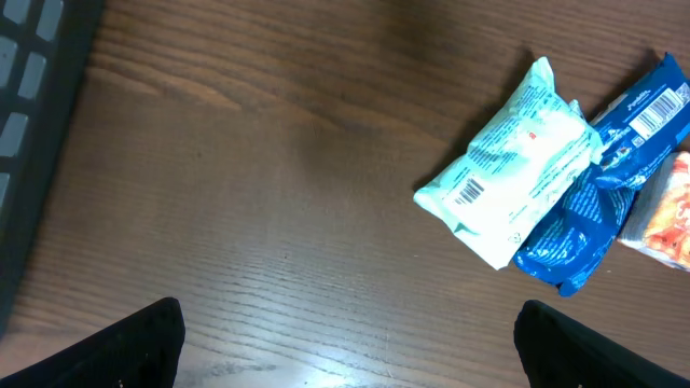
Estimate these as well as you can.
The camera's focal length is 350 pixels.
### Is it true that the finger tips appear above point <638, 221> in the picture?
no

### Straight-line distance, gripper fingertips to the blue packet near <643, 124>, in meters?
around 0.264m

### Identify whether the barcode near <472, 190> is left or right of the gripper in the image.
right

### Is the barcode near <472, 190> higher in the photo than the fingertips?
yes

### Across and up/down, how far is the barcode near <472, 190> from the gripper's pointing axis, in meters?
right 0.086m, then down 0.031m

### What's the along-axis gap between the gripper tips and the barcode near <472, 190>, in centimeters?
around 14.6cm

